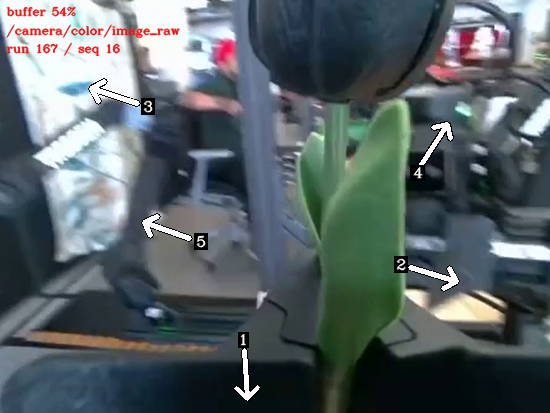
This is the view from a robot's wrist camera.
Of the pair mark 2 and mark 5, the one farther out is mark 5.
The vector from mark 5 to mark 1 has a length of 66 centimetres.
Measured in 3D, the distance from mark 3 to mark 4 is 293 centimetres.
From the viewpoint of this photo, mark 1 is 4 centimetres away.
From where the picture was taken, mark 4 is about 33 centimetres away.
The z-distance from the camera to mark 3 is 278 centimetres.
